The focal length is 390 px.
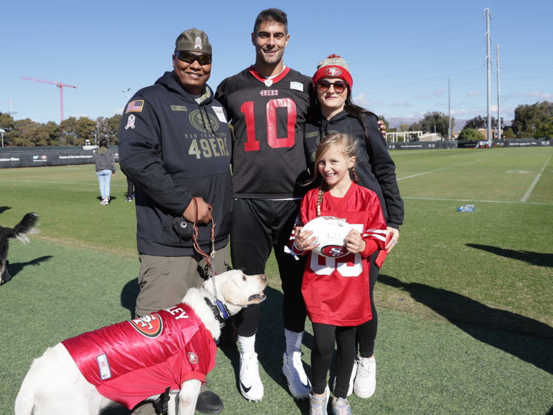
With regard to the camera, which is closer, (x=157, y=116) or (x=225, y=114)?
(x=157, y=116)

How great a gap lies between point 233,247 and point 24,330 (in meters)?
2.66

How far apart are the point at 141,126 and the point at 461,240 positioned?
6695 mm

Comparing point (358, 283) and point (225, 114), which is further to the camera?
point (225, 114)

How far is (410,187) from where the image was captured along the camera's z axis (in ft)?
52.3

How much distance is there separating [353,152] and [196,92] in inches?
49.2

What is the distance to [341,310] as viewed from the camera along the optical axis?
98.0 inches

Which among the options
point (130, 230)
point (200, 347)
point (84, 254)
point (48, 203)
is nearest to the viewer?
point (200, 347)

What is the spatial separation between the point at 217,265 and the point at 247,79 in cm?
151

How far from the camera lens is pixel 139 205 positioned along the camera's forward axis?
2691 mm

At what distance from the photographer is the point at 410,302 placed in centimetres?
459

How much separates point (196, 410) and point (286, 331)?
0.88 m

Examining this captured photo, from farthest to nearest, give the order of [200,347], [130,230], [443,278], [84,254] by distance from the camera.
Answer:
[130,230] > [84,254] > [443,278] > [200,347]

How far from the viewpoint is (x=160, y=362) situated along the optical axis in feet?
7.58

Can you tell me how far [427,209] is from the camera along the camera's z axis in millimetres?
10912

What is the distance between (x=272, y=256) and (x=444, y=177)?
15.8 m

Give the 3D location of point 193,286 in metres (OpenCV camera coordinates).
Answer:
(-0.63, 0.60, 2.92)

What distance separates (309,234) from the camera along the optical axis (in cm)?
233

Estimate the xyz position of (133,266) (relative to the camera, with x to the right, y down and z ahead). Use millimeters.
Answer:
(-2307, 947, 6140)

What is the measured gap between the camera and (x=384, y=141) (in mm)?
2810

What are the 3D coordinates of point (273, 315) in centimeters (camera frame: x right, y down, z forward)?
(-3, 120, 431)

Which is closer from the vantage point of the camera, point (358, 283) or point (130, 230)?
point (358, 283)

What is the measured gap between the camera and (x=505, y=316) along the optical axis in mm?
4134
